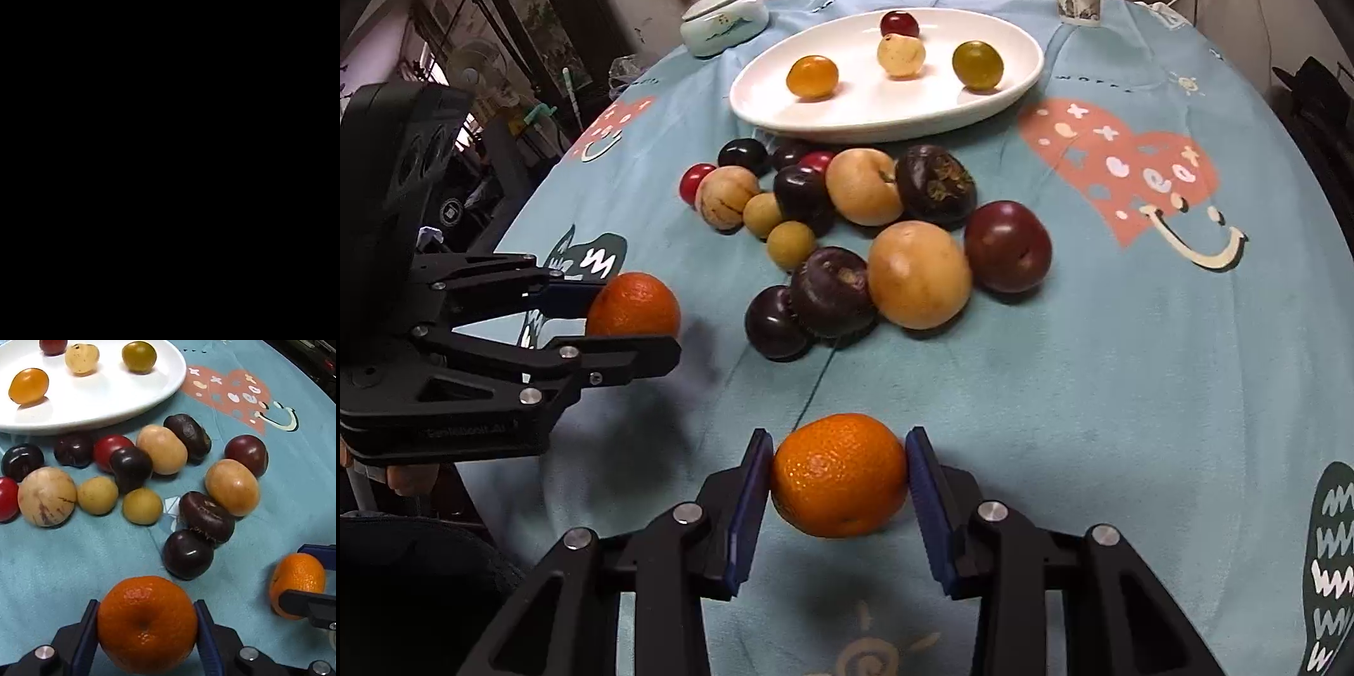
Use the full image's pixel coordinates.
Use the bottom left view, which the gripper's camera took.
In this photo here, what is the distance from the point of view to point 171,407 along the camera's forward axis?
24.9cm

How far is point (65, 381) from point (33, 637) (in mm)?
254

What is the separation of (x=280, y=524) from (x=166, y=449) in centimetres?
11.8

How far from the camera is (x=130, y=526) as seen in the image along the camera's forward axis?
17.6 centimetres

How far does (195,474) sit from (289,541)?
3.95 inches

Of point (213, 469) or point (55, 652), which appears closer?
point (55, 652)

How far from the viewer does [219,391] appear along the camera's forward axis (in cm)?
28.6

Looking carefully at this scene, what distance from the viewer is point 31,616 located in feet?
0.424

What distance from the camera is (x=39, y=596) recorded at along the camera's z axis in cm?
13.7

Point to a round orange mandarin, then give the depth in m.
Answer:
(147, 624), 0.089 m

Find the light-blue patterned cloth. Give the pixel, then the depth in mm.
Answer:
(64, 560), 153 mm

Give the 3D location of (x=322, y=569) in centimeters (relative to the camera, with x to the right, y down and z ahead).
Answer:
(10.3, 3.7, 14.0)

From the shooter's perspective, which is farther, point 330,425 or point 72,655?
point 330,425

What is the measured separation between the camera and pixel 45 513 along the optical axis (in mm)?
147

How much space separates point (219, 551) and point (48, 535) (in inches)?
4.83

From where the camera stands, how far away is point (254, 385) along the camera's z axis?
321 mm

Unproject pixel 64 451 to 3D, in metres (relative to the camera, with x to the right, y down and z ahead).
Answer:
(-0.078, -0.045, 0.180)

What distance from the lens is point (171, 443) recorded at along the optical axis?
17.9cm

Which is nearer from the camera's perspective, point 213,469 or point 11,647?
point 11,647
